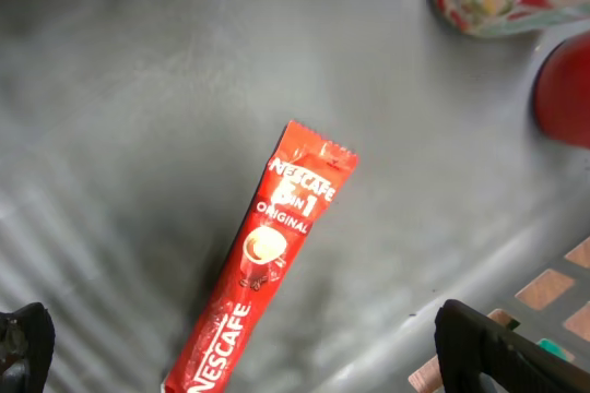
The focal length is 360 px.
What is the distance that the fingertips are from the red pack (inches)? Use a full sentence.
The Euclidean distance from the gripper fingertips to the red pack is 3.2 inches.
